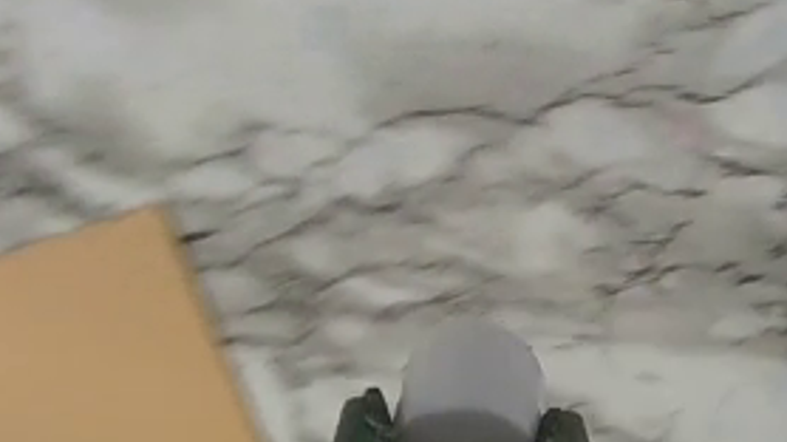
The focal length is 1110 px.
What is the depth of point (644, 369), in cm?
25.2
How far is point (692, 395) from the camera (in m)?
0.250
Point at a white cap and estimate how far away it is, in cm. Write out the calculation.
Position in the image: (474, 383)
Opposite edges: (397, 414), (532, 434)
Apparent size = sqrt((532 - 397)^2 + (434 - 414)^2) = 136 px
True size ≈ 1.7 cm
Depth = focal length * true size / apparent size = 1110 * 1.7 / 136 = 13.9 cm
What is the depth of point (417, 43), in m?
0.243
